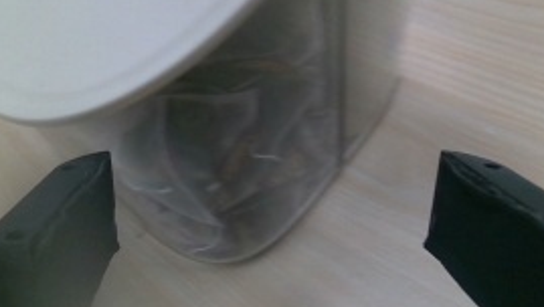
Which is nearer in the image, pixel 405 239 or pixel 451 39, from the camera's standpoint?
pixel 405 239

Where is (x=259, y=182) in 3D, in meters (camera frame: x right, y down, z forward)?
(-0.004, 0.010, 0.144)

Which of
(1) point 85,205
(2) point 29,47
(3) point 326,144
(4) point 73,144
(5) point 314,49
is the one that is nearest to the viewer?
(1) point 85,205

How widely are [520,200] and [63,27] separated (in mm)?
104

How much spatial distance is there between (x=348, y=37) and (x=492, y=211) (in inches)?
3.01

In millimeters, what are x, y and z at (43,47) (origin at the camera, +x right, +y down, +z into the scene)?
(-55, -26, 101)

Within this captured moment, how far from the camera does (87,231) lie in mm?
81

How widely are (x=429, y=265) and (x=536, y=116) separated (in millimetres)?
88

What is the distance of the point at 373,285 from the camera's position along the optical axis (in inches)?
6.64

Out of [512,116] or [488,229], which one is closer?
[488,229]

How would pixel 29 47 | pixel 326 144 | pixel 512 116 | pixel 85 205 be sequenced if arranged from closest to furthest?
pixel 85 205
pixel 29 47
pixel 326 144
pixel 512 116

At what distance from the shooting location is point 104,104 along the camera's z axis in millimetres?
85

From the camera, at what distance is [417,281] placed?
0.550 ft

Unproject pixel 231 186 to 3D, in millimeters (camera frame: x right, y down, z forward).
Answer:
(-13, 10, 136)

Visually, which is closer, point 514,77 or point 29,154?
point 514,77

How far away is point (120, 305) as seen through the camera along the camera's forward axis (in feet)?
0.580

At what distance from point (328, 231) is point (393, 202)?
0.097 feet

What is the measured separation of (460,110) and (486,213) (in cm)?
13.9

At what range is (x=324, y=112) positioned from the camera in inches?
5.99

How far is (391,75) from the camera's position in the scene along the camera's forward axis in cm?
19.9

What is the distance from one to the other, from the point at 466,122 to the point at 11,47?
18.3 centimetres

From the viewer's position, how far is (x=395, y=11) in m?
0.167

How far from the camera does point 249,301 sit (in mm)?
171
